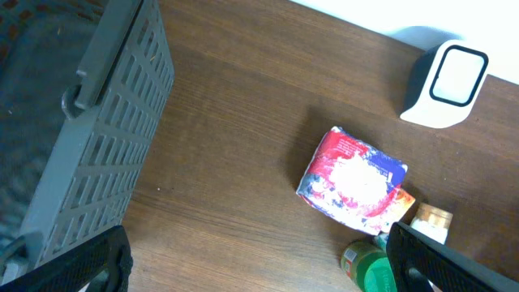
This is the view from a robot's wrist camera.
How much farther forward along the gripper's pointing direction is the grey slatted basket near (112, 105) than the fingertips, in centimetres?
Approx. 14.0 cm
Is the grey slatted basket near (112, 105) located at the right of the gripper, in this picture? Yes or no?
No
